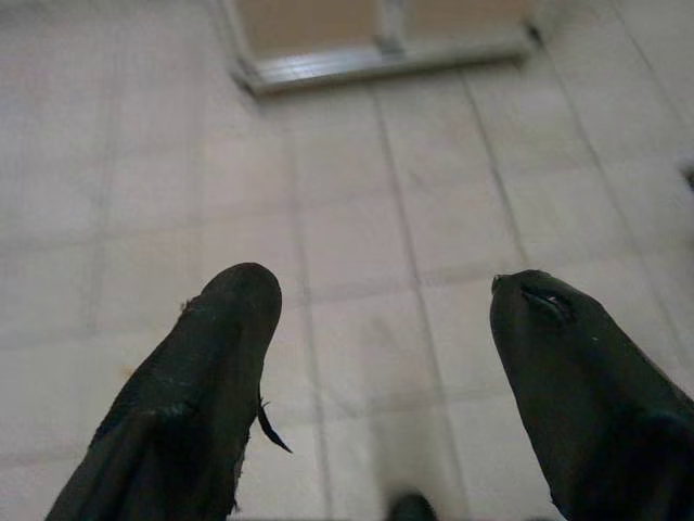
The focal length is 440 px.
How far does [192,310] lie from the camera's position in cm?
7.6

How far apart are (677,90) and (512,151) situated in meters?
0.379

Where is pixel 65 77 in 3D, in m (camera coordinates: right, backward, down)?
(-0.625, -0.966, -0.400)

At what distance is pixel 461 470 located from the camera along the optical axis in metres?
0.656

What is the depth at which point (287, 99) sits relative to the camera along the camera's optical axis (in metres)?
0.929

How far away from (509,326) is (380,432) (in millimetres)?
640

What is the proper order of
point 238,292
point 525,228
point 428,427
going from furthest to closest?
1. point 525,228
2. point 428,427
3. point 238,292

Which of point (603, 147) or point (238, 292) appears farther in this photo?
point (603, 147)

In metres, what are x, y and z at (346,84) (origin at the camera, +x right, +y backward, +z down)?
(-0.008, -0.943, -0.374)

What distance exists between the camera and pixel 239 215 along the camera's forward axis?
0.834 meters

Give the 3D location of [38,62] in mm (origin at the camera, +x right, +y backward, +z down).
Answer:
(-698, -986, -441)

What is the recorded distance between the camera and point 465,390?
2.293 feet

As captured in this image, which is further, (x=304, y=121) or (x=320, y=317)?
(x=304, y=121)

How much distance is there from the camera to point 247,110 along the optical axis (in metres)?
0.919

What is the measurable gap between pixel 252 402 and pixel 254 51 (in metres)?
0.887

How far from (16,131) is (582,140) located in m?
1.158

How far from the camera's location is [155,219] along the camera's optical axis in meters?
0.839

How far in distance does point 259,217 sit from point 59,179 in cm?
42.0

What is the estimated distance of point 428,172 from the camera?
33.74 inches

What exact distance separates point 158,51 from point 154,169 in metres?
0.314

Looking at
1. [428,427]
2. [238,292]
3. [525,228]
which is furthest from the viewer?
[525,228]

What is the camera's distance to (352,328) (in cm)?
74.3
